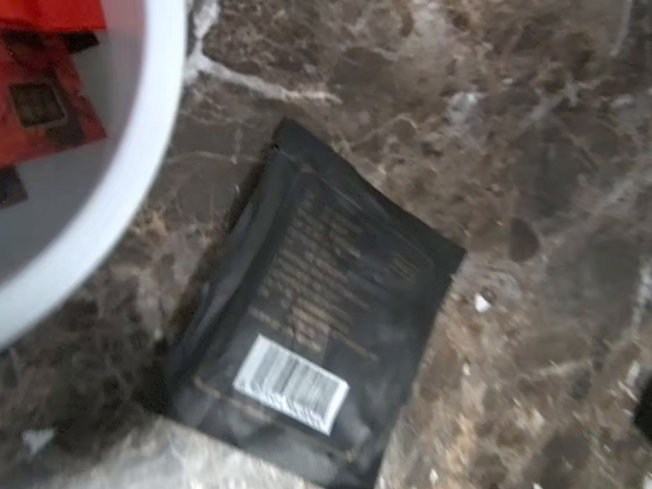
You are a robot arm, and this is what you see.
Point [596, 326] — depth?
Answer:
Around 8.0 in
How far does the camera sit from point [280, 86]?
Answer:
Around 5.7 in
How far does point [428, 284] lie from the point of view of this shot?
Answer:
Around 6.4 in
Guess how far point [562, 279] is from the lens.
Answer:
Around 7.7 in
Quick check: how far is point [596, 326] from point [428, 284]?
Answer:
Around 3.7 in
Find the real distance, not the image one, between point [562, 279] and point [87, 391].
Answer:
Around 7.0 in
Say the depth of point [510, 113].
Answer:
Around 7.2 in
